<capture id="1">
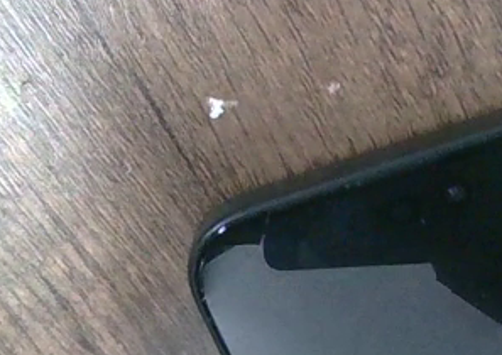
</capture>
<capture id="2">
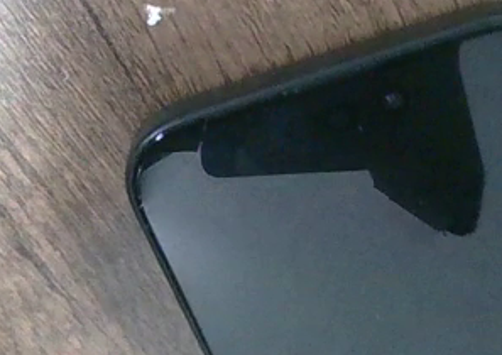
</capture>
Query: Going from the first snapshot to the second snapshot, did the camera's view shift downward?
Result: Yes
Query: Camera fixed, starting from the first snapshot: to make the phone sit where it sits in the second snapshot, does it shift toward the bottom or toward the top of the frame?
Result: Toward the top
